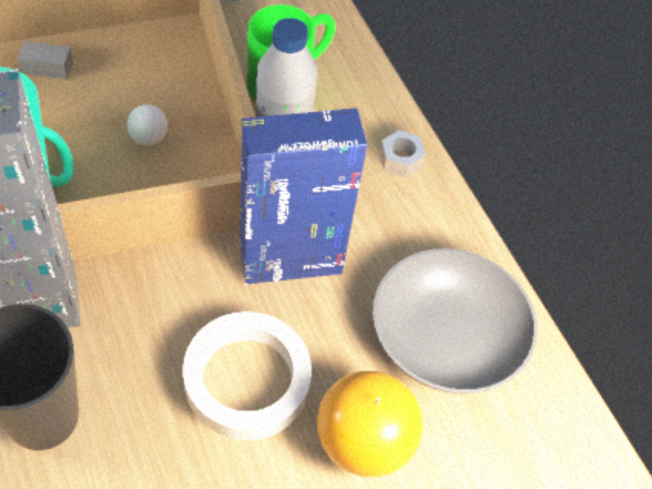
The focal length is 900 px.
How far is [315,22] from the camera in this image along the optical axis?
893 millimetres

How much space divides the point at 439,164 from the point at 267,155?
0.950ft

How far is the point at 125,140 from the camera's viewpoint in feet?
2.883

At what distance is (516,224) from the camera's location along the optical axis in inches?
68.58

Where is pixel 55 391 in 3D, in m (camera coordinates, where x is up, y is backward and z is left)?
(-0.103, -0.616, 0.189)

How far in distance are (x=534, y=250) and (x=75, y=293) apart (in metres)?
1.125

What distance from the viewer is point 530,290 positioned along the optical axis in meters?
0.827

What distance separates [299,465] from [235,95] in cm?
34.7

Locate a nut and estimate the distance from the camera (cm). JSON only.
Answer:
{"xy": [402, 144], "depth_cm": 89.5}

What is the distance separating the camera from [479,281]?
2.652 feet

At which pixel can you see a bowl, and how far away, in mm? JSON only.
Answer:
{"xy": [454, 321], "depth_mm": 798}

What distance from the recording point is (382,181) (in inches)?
34.68

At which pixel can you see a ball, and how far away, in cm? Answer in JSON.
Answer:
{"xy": [148, 124], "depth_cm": 84.7}

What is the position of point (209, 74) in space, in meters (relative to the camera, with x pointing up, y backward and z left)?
(0.179, -0.936, 0.122)

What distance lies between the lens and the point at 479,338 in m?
0.791

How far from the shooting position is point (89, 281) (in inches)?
31.17
